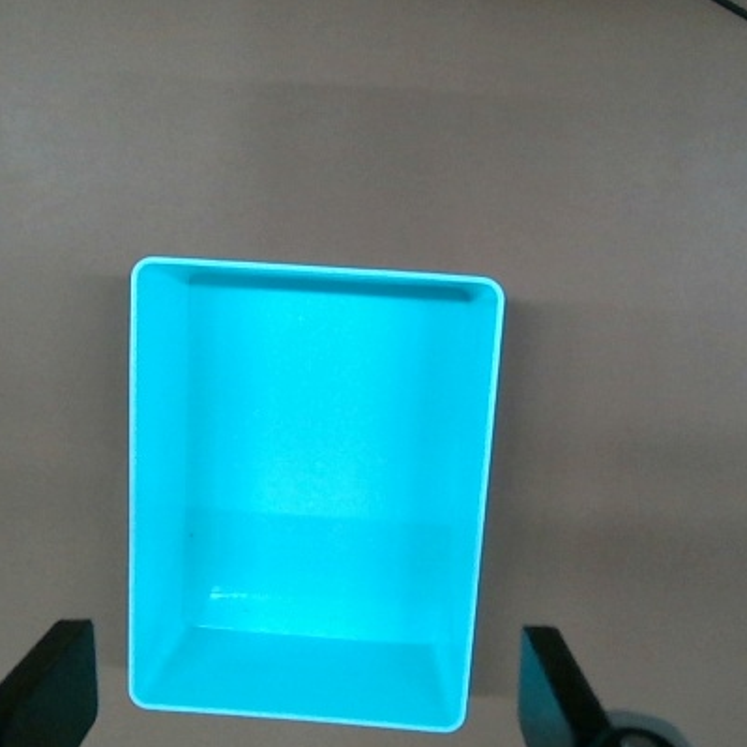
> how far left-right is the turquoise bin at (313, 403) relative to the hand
Roughly 0.024 metres to the left for the turquoise bin.
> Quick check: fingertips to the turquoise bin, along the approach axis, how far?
Approx. 0.410 metres.
